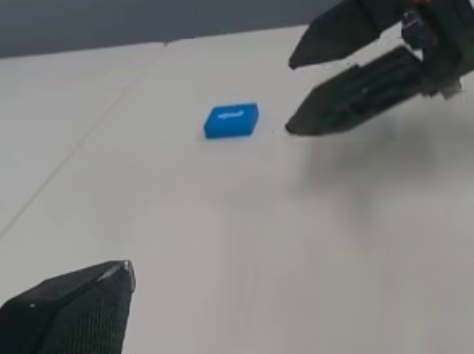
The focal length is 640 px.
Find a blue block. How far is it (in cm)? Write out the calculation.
Location: (227, 122)
Edge pixels: (205, 122), (257, 119)
Size in the image = sqrt((257 - 205)**2 + (122 - 119)**2) = 52 px
Actual size ~ 3.7 cm
Depth = focal length * actual size / size in the image = 640 * 3.7 / 52 = 45.5 cm
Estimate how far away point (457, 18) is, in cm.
28.4
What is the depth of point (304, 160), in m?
0.392
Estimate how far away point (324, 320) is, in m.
0.276
